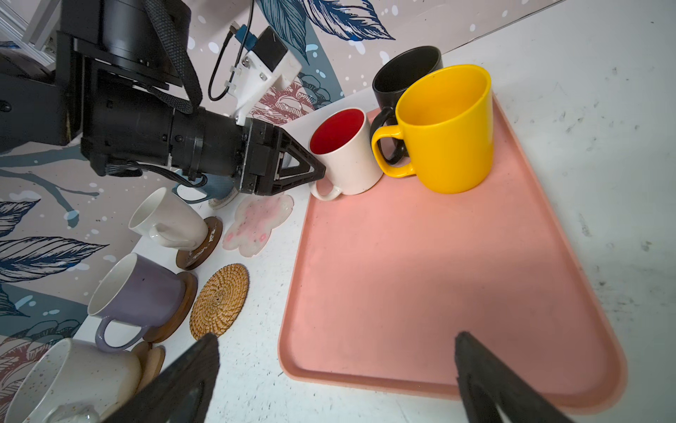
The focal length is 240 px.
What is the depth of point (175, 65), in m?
0.187
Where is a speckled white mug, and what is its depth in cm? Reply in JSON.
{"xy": [81, 382], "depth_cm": 27.8}
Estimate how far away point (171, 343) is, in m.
0.359
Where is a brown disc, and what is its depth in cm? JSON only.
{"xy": [221, 297], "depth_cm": 35.3}
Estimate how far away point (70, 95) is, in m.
0.161
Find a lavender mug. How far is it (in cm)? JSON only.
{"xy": [139, 293], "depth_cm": 33.5}
